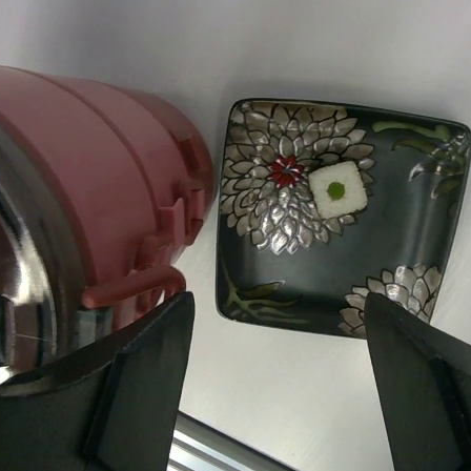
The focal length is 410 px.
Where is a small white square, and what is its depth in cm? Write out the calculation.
Position in the image: (338, 187)
Edges: (314, 197), (362, 182)
Size in the image = √((362 − 314)² + (197 − 182)²) = 50 px
Real size ≈ 3.9 cm
Depth = focal length × real size ÷ size in the image = 410 × 3.9 ÷ 50 = 32.0 cm
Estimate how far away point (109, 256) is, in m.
0.150
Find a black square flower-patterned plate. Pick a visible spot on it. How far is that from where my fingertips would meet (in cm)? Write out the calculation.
Where the fingertips would meet: pixel (277, 301), depth ≈ 14.9 cm
Black square flower-patterned plate: pixel (298, 269), depth ≈ 36.9 cm
Forward = object depth − fingertip depth = 36.9 − 14.9 = 22.0 cm
Right of the fingertips ≈ 1.5 cm
Down from the fingertips ≈ 0.1 cm
Distance = √(forward² + right² + down²) = √(22.0² + 1.5² + 0.1²) = 22.1 cm
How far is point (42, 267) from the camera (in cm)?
12.0
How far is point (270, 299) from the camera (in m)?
0.374
